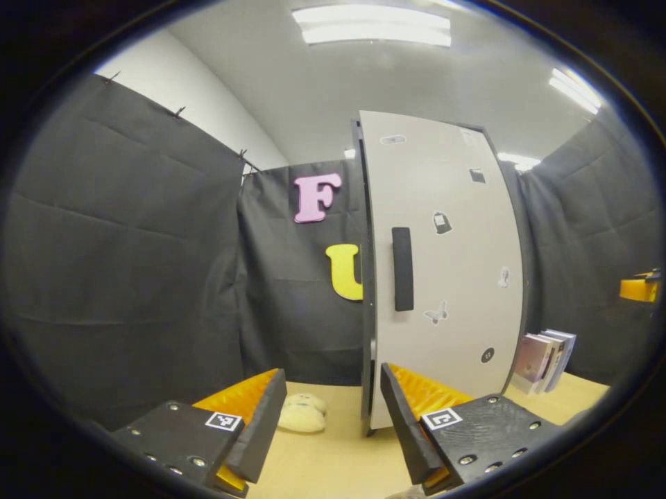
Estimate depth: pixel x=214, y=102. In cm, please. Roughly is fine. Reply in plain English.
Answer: Measured from the camera, pixel x=214, y=102 is 146 centimetres away.
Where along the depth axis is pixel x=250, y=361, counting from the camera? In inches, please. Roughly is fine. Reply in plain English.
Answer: The range from the camera to pixel x=250, y=361 is 38 inches.
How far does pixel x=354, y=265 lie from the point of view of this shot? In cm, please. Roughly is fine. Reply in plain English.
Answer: The distance from the camera to pixel x=354, y=265 is 108 centimetres.
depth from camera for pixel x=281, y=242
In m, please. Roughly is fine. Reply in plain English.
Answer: The distance from the camera to pixel x=281, y=242 is 1.16 metres.
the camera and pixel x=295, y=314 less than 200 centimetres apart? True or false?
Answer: true
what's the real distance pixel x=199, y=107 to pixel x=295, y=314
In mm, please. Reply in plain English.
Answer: Pixel x=199, y=107 and pixel x=295, y=314 sit about 2035 millimetres from each other.
